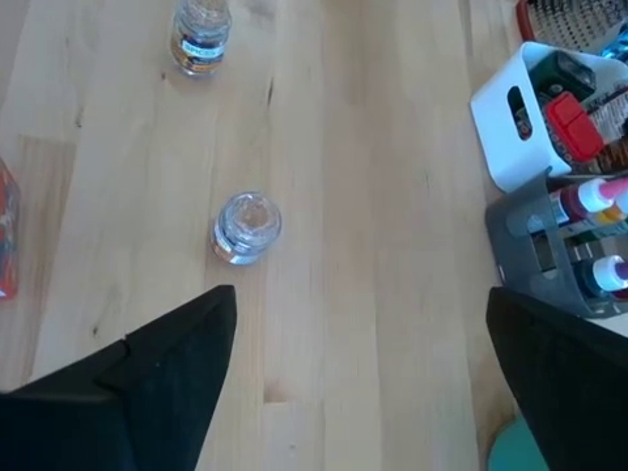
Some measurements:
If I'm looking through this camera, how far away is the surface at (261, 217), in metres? 0.277 metres
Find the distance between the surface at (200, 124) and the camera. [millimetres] 341 millimetres
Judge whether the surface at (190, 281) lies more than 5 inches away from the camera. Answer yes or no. Yes
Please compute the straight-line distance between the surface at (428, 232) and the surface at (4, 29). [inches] 14.6 inches
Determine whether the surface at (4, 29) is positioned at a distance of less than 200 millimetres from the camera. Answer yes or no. No
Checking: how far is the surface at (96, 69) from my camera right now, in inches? 12.6 inches
